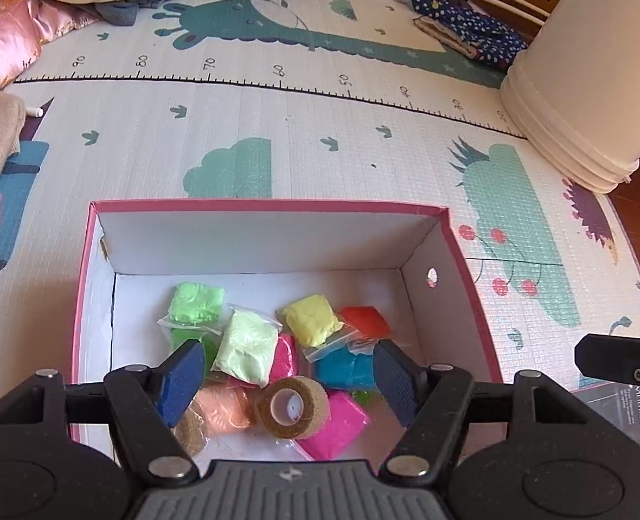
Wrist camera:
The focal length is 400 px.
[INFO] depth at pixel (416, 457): 0.064 m.
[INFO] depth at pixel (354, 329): 0.334 m.
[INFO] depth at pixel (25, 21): 0.399 m.
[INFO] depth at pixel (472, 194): 0.515 m.
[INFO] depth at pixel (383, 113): 0.554 m.
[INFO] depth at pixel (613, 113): 0.510 m.
